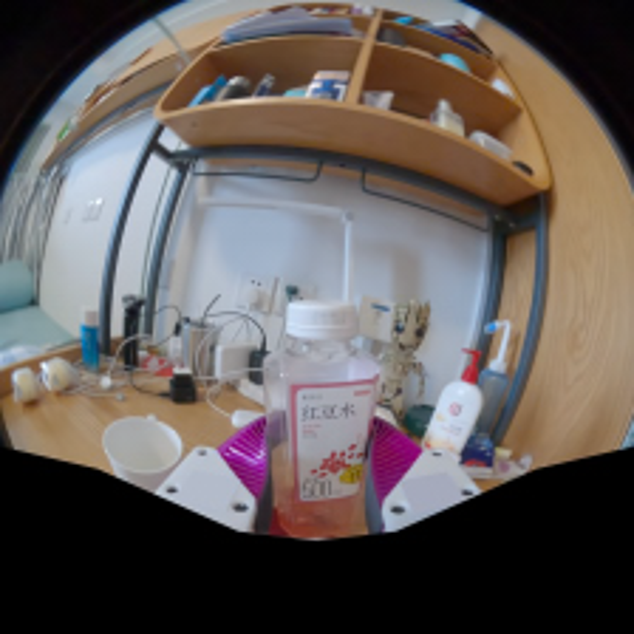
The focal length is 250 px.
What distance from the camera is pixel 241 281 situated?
0.543m

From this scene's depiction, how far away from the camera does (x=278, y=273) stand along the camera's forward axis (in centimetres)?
53.9

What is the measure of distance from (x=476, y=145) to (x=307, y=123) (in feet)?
0.909

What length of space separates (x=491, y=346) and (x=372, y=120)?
1.773 feet

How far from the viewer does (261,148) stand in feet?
1.319

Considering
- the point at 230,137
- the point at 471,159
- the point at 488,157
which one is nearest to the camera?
the point at 488,157

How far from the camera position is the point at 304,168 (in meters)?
0.469

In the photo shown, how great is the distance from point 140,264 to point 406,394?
75.3 centimetres

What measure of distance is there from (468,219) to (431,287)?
0.205m

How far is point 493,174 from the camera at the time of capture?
11.36 inches

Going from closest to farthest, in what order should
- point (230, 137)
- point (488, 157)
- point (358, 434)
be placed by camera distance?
point (358, 434) < point (488, 157) < point (230, 137)

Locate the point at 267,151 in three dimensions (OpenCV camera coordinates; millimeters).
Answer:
(-99, -325, 402)

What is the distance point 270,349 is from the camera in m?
0.547

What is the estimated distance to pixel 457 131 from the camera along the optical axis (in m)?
0.253

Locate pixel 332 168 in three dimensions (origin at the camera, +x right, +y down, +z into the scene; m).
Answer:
(0.031, -0.313, 0.458)

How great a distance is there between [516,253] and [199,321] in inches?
28.03

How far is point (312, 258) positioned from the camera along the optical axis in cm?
53.3

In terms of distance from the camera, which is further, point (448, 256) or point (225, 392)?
point (448, 256)

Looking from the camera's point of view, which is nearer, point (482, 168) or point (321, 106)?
point (321, 106)

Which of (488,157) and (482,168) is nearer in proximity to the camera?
(488,157)

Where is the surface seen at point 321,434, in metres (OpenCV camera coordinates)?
(0.002, 0.053, 0.102)

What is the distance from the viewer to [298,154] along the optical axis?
400mm

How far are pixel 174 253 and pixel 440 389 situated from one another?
0.758m
